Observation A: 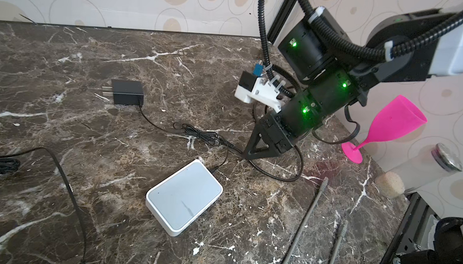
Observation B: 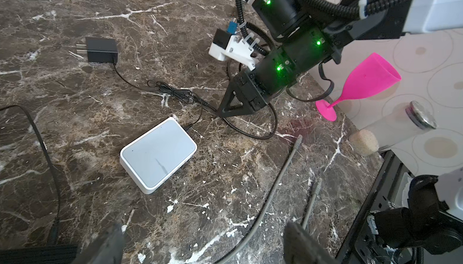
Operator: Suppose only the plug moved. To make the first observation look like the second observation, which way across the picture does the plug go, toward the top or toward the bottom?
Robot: toward the top
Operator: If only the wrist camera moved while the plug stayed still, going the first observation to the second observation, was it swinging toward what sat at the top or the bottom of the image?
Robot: the bottom
